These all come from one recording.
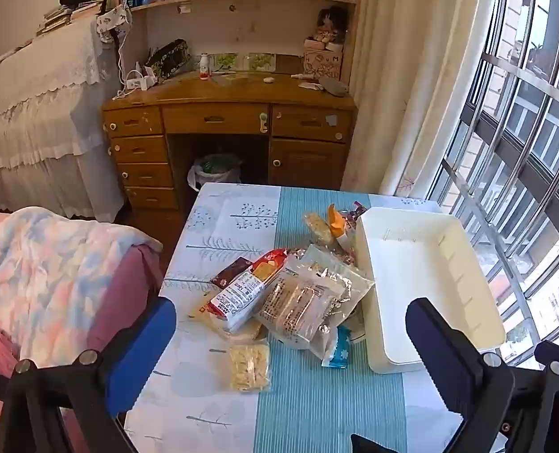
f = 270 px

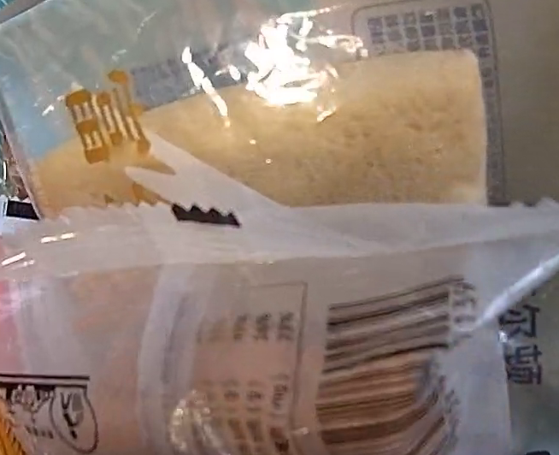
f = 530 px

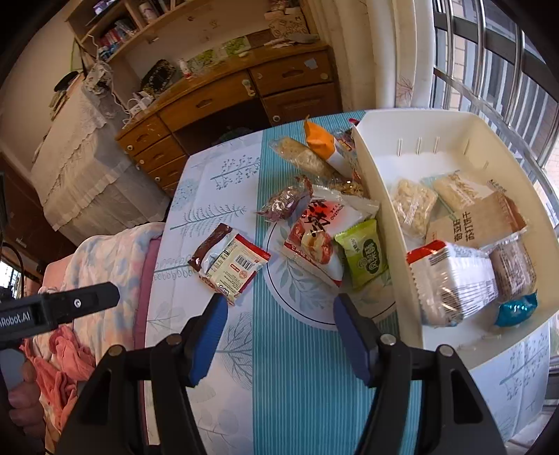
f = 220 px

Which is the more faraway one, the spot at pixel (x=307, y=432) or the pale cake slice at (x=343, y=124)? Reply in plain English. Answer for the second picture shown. That would be the pale cake slice at (x=343, y=124).
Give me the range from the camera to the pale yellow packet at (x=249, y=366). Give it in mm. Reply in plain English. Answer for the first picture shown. The depth is 362 millimeters.
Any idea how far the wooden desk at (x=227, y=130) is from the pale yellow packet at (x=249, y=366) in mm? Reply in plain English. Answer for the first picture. Roughly 1020 millimeters.
